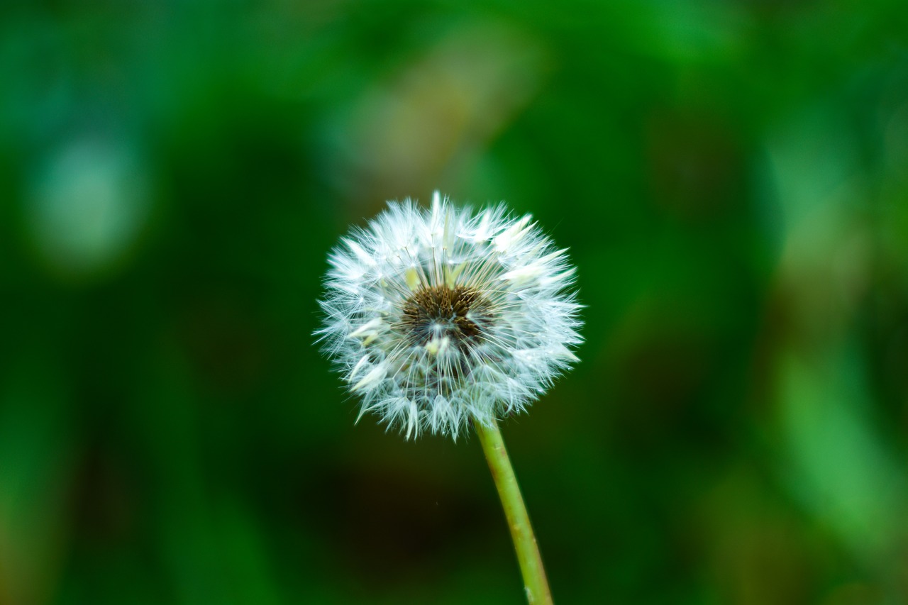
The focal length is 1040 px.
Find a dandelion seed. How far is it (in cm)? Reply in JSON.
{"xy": [448, 315], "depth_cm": 17.0}
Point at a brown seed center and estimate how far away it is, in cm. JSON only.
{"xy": [446, 314], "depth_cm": 17.0}
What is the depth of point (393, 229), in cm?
19.1
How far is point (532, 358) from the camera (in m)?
0.175
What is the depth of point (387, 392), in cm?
16.9
